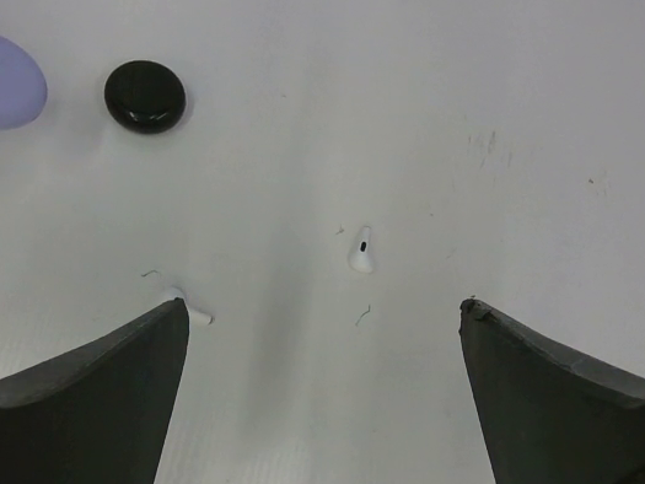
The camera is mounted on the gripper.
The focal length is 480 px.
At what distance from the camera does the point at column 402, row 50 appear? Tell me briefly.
Close to 38.8 cm.
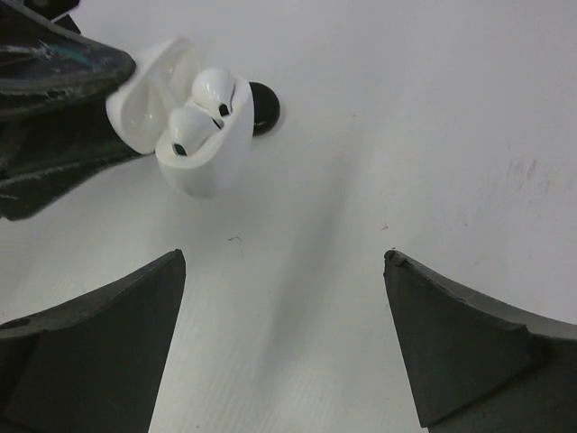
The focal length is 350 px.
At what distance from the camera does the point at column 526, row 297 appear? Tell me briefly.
Close to 28.3 cm.
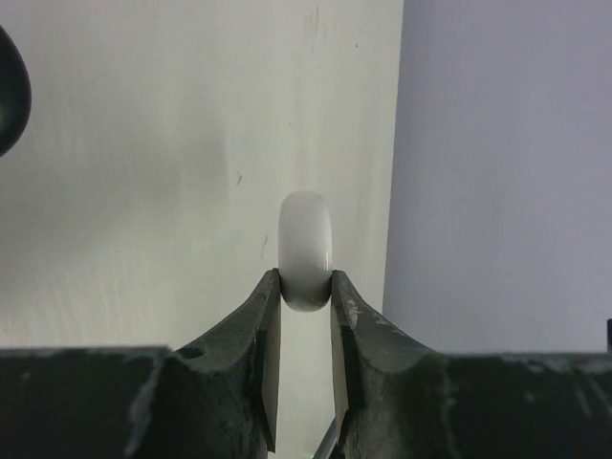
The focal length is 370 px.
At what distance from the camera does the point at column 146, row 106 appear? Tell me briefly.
Close to 15.9 cm.
